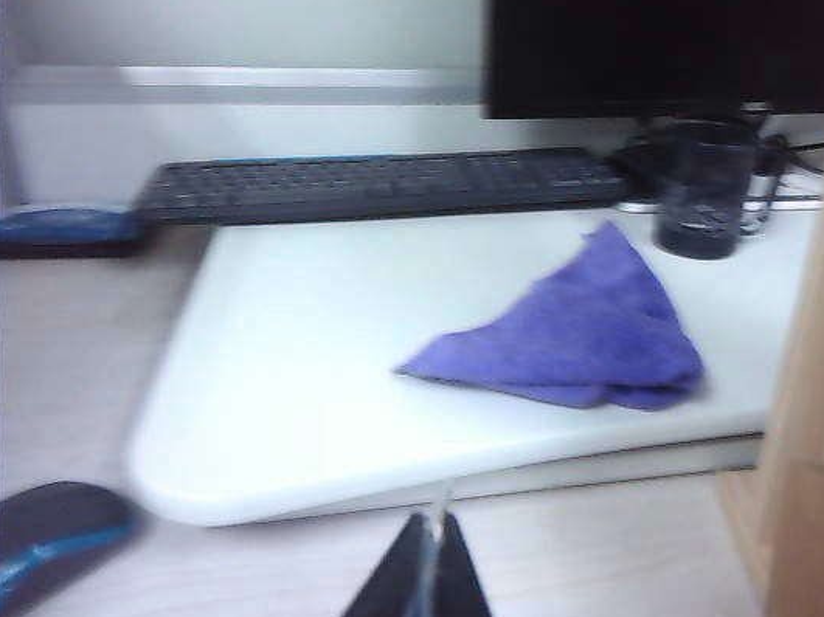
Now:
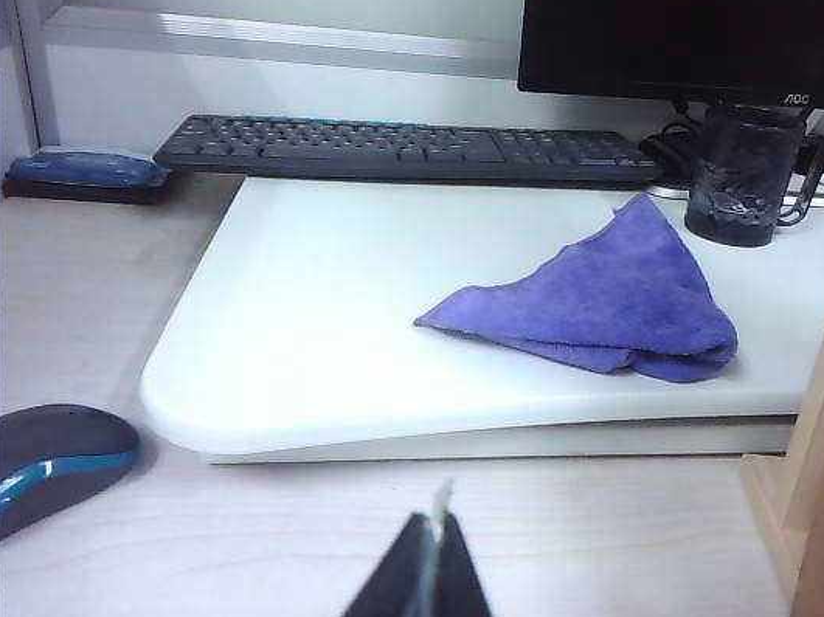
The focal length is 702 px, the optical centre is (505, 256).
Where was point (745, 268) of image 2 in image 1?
[710, 283]
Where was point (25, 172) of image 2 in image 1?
[0, 235]
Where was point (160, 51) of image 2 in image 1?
[128, 103]
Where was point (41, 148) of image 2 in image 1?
[14, 208]
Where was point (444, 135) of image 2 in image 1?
[412, 166]
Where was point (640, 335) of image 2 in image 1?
[611, 370]
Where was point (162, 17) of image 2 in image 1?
[128, 70]
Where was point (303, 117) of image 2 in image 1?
[272, 157]
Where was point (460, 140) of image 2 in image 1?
[428, 170]
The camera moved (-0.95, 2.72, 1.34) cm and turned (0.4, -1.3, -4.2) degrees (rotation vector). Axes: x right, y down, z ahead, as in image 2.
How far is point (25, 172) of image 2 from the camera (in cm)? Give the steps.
Match in image 1: (0, 235)
Lens distortion: small
With the camera's turn undone = (0, 235) rotated by (-0.4, 1.3, 4.2) degrees = (27, 204)
Parallax in y = 204 - 172 = 32 px
Pixels from centre = 204 - 256 = -52 px
Depth = (focal length · move down - pixels from centre · move ahead) / parallax = (702 · 2.72 - (-52) · 1.34) / 32 = (1909.44 - (-69.68)) / 32 = 1979.12 / 32 = 61.8 cm
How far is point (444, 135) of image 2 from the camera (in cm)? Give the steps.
Match in image 1: (412, 166)
Lens distortion: small
With the camera's turn undone = (412, 166) rotated by (-0.4, 1.3, 4.2) degrees = (435, 165)
Parallax in y = 165 - 135 = 30 px
Pixels from centre = 165 - 256 = -91 px
Depth = (focal length · move down - pixels from centre · move ahead) / parallax = (702 · 2.72 - (-91) · 1.34) / 30 = (1909.44 - (-121.94)) / 30 = 2031.38 / 30 = 67.7 cm
